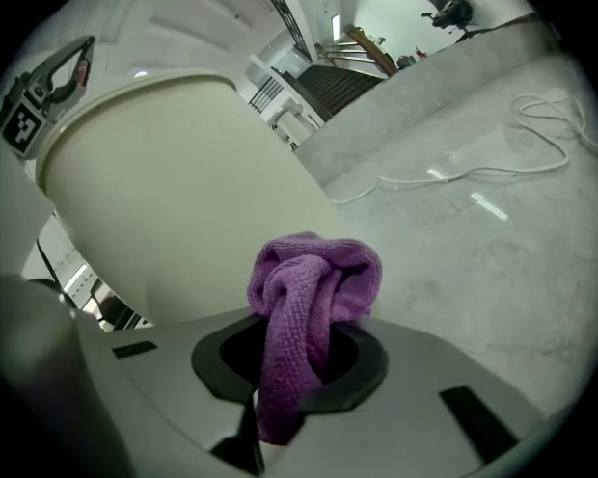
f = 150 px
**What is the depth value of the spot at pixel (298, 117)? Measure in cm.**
229.2

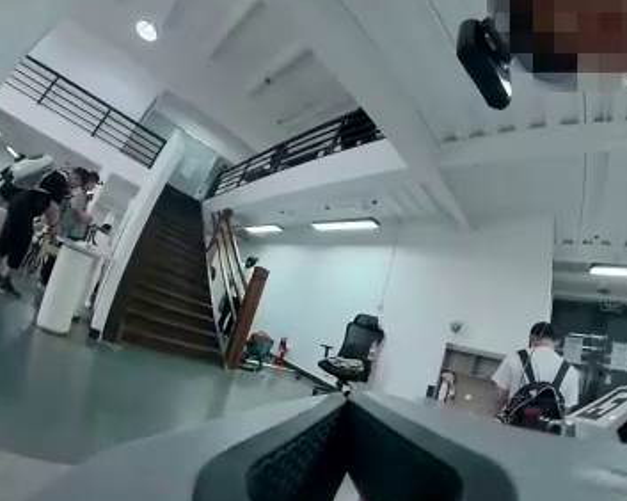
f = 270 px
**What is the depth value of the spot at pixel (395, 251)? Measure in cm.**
367.2

